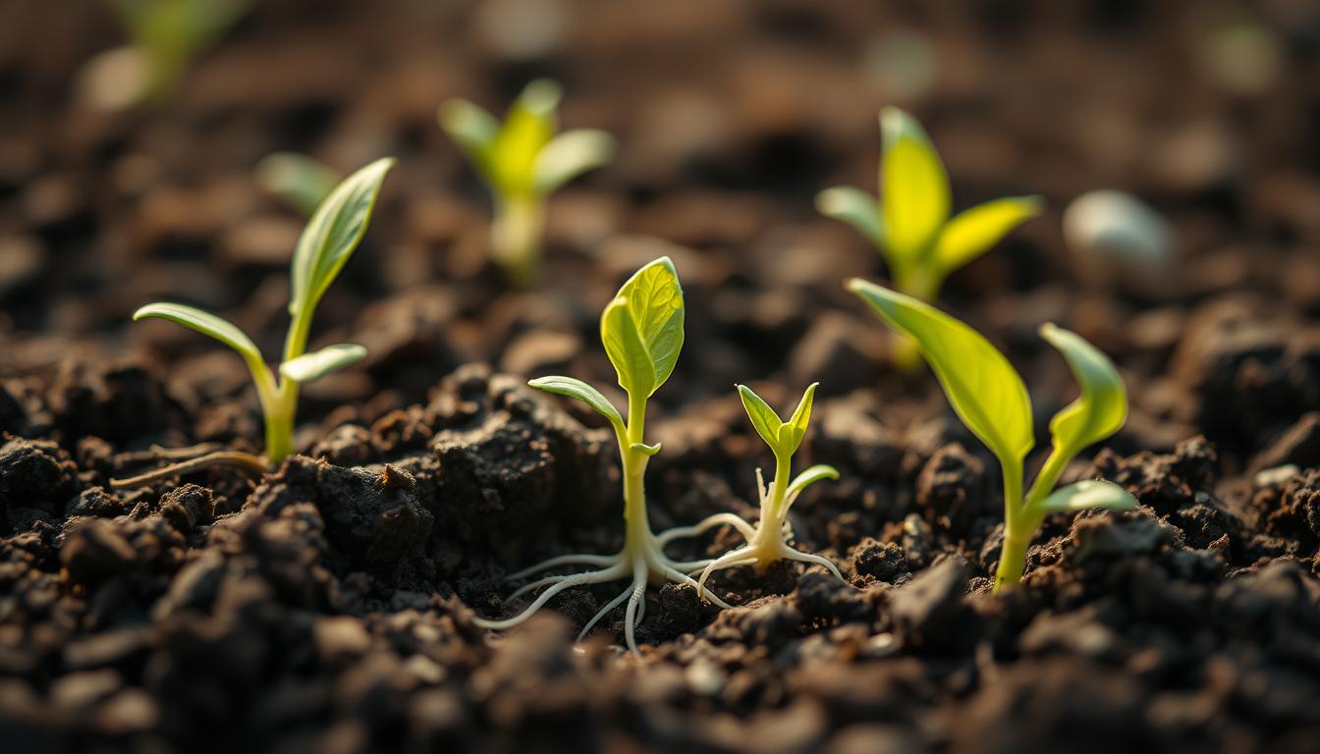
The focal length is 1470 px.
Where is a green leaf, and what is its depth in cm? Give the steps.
Location: (962, 370)
Opposite edges: (854, 278), (1031, 445)
Span in pixels = √((1031 − 854)² + (445 − 278)²) = 243 px
Actual span ≈ 3.6 cm
Depth = focal length × actual span ÷ span in pixels = 1470 × 3.6 ÷ 243 = 21.8 cm
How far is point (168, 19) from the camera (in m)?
0.41
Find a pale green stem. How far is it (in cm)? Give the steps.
Location: (518, 237)
Opposite edges: (517, 287), (519, 195)
Span in pixels = √((519 − 517)² + (287 − 195)²) = 92 px
Actual span ≈ 2.1 cm
Depth = focal length × actual span ÷ span in pixels = 1470 × 2.1 ÷ 92 = 33.6 cm
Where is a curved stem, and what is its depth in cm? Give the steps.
Location: (198, 466)
Opposite edges: (110, 481), (264, 458)
Span in pixels = √((264 − 110)² + (481 − 458)²) = 156 px
Actual span ≈ 2.6 cm
Depth = focal length × actual span ÷ span in pixels = 1470 × 2.6 ÷ 156 = 24.5 cm
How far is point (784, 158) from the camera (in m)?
0.40
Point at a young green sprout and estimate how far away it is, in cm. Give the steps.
Location: (639, 377)
Opposite edges: (632, 650), (655, 261)
Span in pixels = √((655 − 632)² + (650 − 261)²) = 390 px
Actual span ≈ 6.2 cm
Depth = focal length × actual span ÷ span in pixels = 1470 × 6.2 ÷ 390 = 23.4 cm
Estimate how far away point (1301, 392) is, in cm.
28.1
